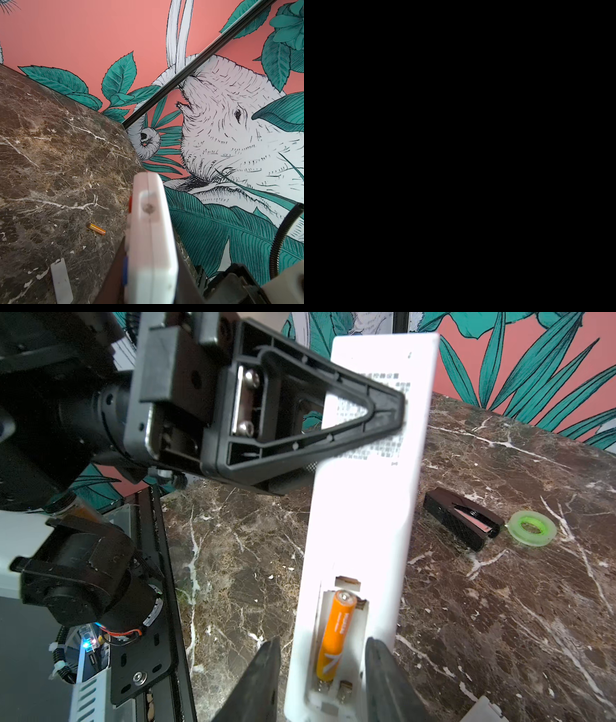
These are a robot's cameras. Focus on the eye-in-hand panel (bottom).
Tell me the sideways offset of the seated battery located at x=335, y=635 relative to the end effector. The side offset from the fingertips to the seated battery located at x=335, y=635 works out to 0.8 centimetres to the right.
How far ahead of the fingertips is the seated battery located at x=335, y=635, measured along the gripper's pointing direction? The remaining forward travel before the fingers are even with the seated battery located at x=335, y=635 is 1.1 centimetres.
